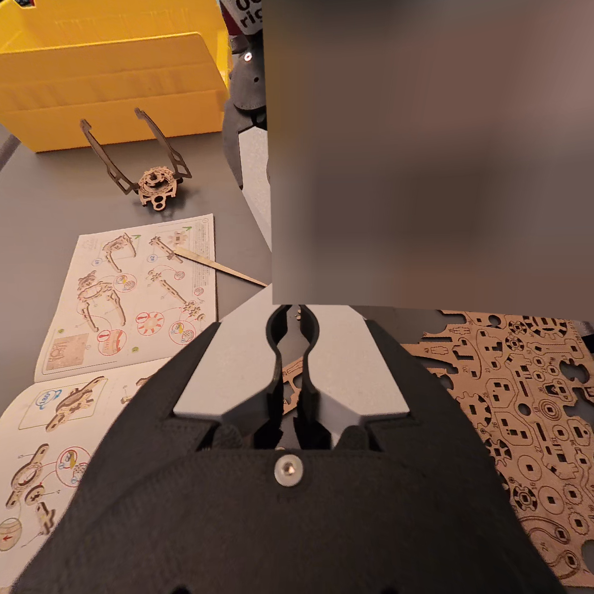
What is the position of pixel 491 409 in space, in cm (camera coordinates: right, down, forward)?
(13.3, 7.7, 17.1)

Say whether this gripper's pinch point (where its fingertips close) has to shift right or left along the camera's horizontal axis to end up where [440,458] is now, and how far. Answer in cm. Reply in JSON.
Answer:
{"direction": "right", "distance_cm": 3.2}

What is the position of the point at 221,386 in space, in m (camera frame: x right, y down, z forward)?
(-0.022, 0.026, 0.071)

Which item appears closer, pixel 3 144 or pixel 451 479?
pixel 451 479

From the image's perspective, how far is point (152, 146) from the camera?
0.342 meters

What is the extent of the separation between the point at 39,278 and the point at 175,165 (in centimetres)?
17.4

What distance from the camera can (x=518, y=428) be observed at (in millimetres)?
164

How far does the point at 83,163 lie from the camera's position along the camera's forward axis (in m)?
0.329

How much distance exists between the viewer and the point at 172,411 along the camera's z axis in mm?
65

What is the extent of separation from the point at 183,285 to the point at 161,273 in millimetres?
28

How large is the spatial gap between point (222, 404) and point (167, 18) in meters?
0.578

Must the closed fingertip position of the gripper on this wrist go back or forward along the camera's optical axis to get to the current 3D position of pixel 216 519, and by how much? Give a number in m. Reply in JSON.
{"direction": "back", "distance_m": 0.109}

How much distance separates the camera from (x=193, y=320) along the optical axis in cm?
21.2

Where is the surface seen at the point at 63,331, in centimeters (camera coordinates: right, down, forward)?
(-19.8, 3.0, 21.2)

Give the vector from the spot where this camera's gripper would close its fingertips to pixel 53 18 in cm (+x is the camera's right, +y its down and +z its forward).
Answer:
(-35.2, -38.9, 20.9)

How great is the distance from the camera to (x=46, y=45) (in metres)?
0.382

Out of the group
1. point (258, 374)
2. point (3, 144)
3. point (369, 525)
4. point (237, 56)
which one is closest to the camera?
point (369, 525)

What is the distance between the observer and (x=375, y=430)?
2.39 inches

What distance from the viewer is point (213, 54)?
1.372ft

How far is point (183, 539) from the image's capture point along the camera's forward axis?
0.137 feet

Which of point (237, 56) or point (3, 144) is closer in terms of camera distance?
point (3, 144)

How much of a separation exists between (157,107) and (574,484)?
1.696ft

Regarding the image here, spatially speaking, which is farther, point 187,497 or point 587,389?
point 587,389

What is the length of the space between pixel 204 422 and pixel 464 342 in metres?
0.202

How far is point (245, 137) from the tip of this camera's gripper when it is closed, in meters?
0.100

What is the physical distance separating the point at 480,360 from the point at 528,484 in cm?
7.5

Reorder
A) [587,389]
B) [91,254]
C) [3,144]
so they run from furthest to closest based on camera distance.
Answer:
[3,144]
[91,254]
[587,389]
